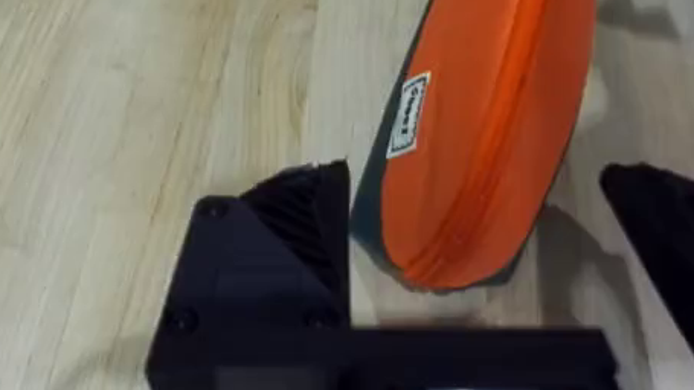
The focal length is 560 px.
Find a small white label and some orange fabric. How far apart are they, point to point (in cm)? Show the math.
Small white label: at (414, 87), depth ~ 24.1 cm
Orange fabric: at (505, 38), depth ~ 19.8 cm
Offset across the image ~ 3.1 cm
Depth offset = 24.1 - 19.8 = 4.3 cm
Distance = sqrt(offset across the image**2 + depth offset**2) = sqrt(3.1**2 + 4.3**2) = 5.3 cm
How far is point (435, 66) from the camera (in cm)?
23.0
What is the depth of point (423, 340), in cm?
9.5
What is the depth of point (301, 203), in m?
0.143
